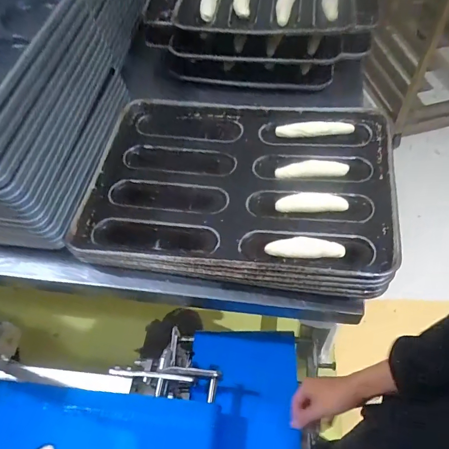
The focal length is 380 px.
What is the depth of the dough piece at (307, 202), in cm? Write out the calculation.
Edges: (275, 202), (348, 202)
Physical span ≈ 12.3 cm
Apparent span = 348 − 275 = 73 px
Distance = focal length × physical span ÷ apparent span = 380 × 12.3 ÷ 73 = 64.0 cm
